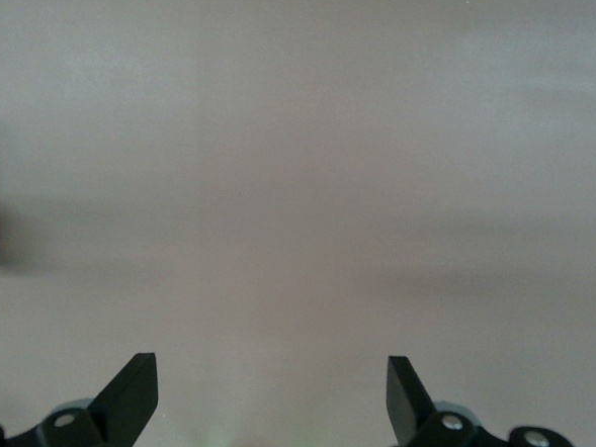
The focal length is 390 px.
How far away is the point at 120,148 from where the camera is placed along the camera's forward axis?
558 mm

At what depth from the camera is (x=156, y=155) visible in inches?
22.04

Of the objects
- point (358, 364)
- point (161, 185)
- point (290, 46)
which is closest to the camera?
point (290, 46)

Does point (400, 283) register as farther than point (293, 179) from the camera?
Yes

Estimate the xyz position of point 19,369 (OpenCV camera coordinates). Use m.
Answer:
(-0.459, 0.241, 0.644)

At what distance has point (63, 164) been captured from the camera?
564mm

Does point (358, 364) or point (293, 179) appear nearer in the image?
point (293, 179)

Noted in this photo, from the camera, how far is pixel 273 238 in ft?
1.925

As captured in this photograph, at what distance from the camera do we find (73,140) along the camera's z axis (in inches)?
21.87

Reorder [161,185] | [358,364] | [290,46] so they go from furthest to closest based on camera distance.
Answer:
[358,364]
[161,185]
[290,46]

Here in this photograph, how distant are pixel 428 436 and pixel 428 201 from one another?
0.505 m

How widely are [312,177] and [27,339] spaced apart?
1.727 feet

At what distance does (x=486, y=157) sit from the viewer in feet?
1.823

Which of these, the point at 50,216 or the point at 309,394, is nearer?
the point at 50,216

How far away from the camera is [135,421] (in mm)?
131

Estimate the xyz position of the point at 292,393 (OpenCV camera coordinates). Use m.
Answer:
(-0.008, 0.284, 0.651)

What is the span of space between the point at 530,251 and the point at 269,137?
429mm

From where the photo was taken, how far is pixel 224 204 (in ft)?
1.889

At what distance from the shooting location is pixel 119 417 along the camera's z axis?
0.392ft

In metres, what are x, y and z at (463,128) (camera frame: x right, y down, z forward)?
(0.234, -0.133, 0.547)

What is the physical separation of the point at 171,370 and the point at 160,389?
0.141 feet

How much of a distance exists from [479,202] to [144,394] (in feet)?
1.793

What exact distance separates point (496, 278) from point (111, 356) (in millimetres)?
625
